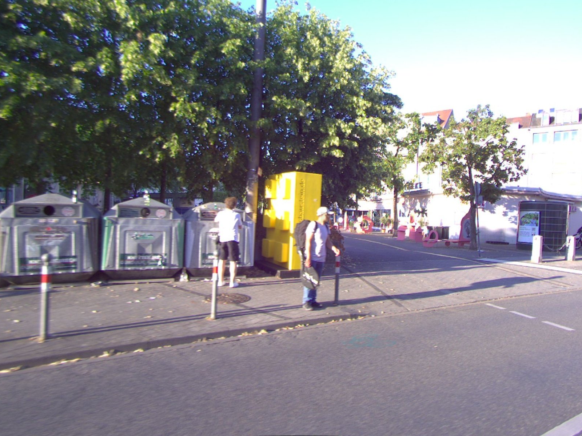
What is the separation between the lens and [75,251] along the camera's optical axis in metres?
6.60

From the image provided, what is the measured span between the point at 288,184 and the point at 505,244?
60.2 feet

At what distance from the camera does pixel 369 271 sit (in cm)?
943

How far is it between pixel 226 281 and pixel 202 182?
3158 mm

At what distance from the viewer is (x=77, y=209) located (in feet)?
21.7

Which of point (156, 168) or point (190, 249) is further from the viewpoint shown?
point (156, 168)

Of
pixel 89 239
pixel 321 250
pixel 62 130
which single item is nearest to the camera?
pixel 321 250

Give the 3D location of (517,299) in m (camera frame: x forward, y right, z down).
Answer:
(7.18, 4.64, 1.61)

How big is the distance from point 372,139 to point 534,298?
18.4ft

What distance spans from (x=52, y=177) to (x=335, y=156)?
301 inches

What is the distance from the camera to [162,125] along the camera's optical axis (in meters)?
7.89

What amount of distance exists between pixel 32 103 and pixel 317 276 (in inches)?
240

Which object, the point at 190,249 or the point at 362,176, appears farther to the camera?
the point at 362,176

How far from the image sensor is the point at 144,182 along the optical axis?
9.07 meters

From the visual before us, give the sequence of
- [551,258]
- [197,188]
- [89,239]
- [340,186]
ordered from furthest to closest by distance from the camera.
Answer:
[551,258], [340,186], [197,188], [89,239]

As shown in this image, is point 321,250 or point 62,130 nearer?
point 321,250

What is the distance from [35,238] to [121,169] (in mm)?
3425

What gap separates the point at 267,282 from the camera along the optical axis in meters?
7.68

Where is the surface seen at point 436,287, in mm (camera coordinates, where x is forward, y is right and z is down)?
(8029, 3315, 1512)

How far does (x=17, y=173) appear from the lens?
9.42 m

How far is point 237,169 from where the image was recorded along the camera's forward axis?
397 inches

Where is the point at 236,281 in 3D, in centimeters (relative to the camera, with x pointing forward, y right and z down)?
(751, -114, 127)

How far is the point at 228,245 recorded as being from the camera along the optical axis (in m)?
7.17
